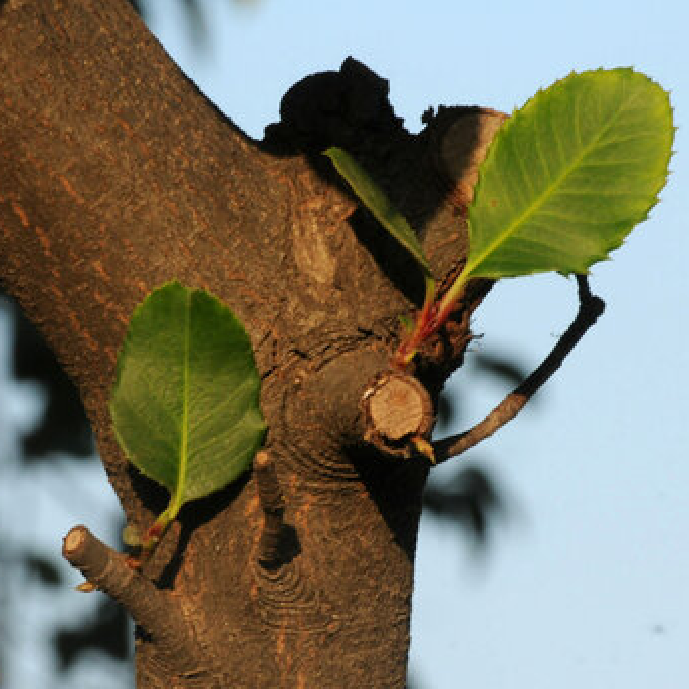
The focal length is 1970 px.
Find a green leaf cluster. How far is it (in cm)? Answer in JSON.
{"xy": [547, 185], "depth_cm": 41.1}
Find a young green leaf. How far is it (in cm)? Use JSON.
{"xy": [187, 394], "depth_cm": 39.4}
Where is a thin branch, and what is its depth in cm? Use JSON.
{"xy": [529, 382], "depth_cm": 43.1}
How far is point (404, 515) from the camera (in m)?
0.429
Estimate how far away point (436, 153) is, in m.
0.435
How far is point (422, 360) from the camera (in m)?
0.418
